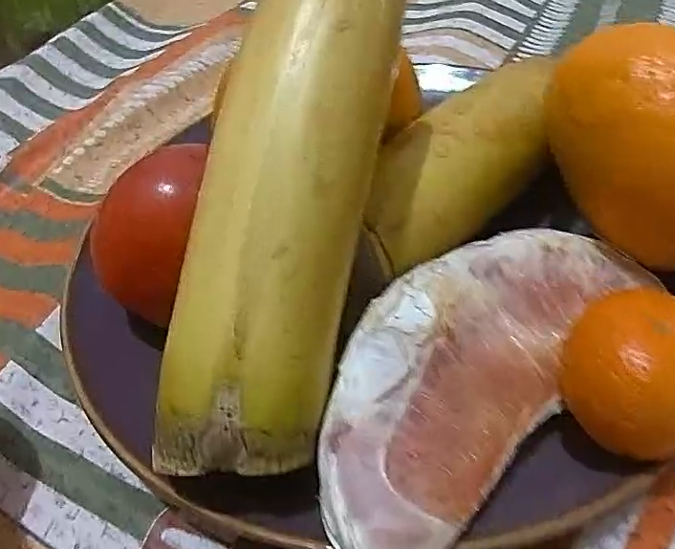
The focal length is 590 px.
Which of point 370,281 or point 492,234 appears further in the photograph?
point 492,234

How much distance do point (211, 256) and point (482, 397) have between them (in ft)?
0.187

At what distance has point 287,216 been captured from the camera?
10.2 cm

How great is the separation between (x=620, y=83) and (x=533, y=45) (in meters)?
0.192

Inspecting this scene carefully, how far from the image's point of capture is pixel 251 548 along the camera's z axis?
0.116 meters

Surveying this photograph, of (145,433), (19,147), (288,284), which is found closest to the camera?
(288,284)

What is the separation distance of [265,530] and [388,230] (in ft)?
0.231

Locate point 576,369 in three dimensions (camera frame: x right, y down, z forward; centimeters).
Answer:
(4.6, 1.7, 10.6)

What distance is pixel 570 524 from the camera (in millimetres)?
94

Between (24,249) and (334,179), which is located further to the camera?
(24,249)

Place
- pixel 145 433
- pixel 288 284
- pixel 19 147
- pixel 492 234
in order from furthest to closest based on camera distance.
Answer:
pixel 19 147, pixel 492 234, pixel 145 433, pixel 288 284

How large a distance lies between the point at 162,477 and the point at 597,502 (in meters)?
0.086

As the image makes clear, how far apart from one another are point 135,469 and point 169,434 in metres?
0.023

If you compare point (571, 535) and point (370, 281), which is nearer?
point (571, 535)

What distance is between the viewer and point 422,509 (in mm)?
91

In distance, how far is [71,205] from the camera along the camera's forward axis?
0.225m

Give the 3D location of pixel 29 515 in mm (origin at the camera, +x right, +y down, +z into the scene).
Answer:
(-81, 57, 129)

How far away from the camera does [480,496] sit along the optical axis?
9.8 cm

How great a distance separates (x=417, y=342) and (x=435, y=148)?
0.057 m

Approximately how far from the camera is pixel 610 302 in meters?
0.106

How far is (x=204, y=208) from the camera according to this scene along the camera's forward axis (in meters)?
0.108

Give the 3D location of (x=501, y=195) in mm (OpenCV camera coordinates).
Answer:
(43, -22, 153)

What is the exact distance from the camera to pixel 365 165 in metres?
0.114
